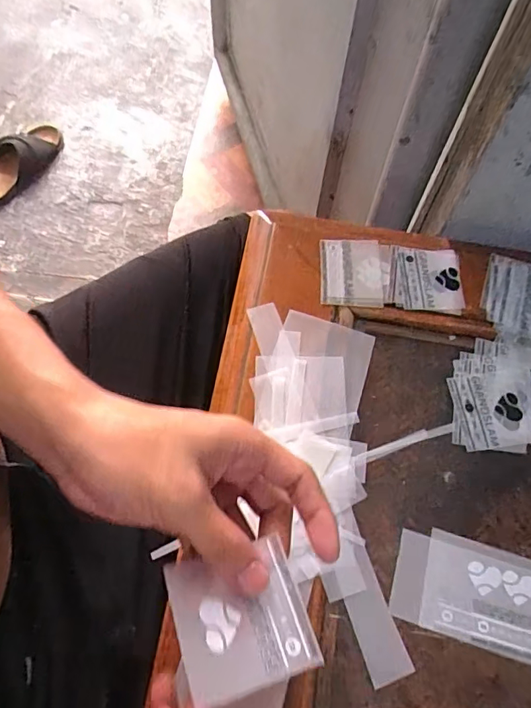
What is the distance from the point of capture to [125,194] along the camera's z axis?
1.231 meters

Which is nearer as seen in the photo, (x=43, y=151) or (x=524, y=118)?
(x=524, y=118)

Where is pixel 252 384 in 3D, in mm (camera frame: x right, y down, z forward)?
(-10, 24, 385)

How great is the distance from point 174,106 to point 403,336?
3.950ft

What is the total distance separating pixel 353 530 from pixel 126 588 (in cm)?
17.1

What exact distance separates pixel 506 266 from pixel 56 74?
1427 mm

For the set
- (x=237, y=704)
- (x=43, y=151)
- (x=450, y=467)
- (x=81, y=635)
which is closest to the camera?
(x=237, y=704)

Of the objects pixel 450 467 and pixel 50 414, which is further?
pixel 450 467

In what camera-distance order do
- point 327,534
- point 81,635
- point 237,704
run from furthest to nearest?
point 81,635 → point 237,704 → point 327,534

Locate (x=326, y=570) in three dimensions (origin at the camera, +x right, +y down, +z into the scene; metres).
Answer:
(0.041, 0.145, 0.328)

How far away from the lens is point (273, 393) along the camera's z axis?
14.91 inches

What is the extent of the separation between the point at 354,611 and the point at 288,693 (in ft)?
0.208

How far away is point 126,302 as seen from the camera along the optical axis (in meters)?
0.477

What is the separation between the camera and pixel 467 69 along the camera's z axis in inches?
15.28

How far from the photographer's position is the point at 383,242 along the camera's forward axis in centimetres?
44.3

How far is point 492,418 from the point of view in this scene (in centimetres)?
37.6

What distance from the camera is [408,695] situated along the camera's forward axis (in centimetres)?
32.4

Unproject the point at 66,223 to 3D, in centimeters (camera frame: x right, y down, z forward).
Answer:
(-48.0, -31.5, 120.9)

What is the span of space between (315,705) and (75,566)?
0.189 m

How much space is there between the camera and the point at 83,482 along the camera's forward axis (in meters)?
0.237

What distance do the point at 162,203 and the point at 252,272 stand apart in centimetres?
87.0

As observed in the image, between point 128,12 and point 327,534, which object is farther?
point 128,12

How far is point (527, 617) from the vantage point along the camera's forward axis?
32.1cm
